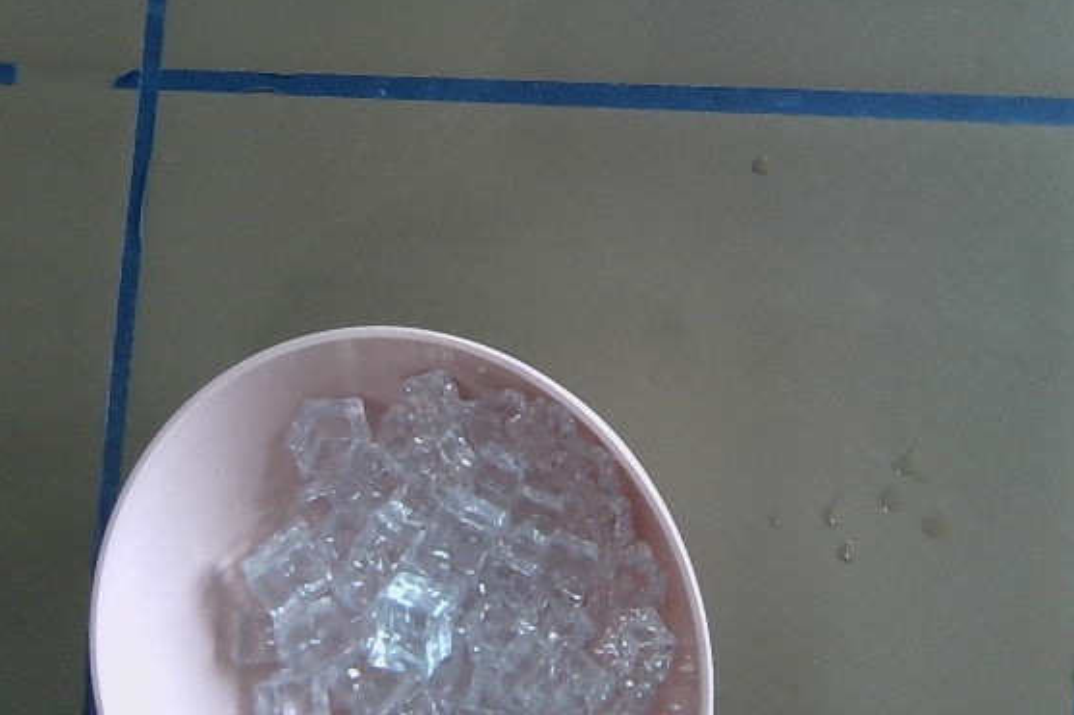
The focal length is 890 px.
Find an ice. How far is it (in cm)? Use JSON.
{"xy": [415, 609], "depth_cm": 29.9}
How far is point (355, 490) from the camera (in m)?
0.334
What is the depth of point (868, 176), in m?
0.341
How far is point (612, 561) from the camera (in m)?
0.318
